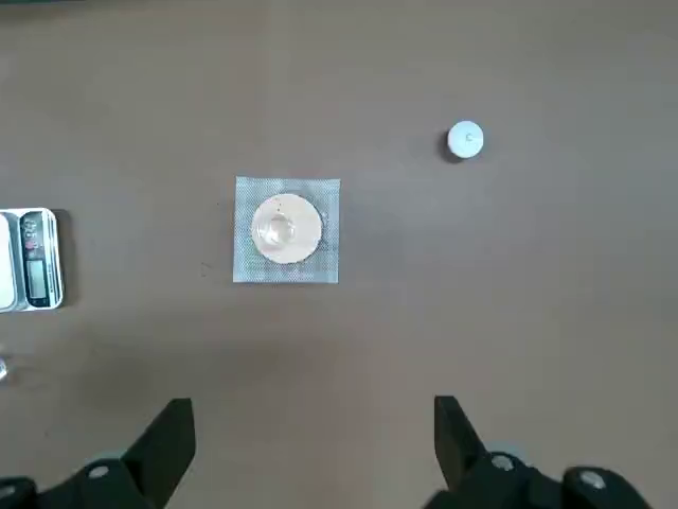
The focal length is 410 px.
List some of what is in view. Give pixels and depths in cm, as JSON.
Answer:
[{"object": "round tan disc", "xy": [287, 229], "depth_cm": 48.8}, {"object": "balance", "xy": [31, 274], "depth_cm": 59.0}]

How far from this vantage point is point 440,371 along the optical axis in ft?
2.059

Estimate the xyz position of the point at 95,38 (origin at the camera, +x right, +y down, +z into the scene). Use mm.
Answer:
(-362, -322, 603)

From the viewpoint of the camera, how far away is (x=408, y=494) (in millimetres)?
634

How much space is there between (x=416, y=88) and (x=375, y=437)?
53.4 cm

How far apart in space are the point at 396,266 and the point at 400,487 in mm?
343

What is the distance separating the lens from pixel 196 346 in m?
0.620

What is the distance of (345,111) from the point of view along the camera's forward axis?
2.007 ft

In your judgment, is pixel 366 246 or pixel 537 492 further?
pixel 366 246

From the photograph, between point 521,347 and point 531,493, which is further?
point 521,347

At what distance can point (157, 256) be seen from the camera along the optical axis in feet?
2.017

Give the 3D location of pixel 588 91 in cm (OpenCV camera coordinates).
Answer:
(37.5, -24.9, 61.5)

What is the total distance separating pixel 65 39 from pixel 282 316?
521 mm

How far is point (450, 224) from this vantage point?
0.620 metres

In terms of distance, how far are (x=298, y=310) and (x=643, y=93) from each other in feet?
2.022

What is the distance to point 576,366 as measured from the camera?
631mm

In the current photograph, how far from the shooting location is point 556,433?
634 millimetres
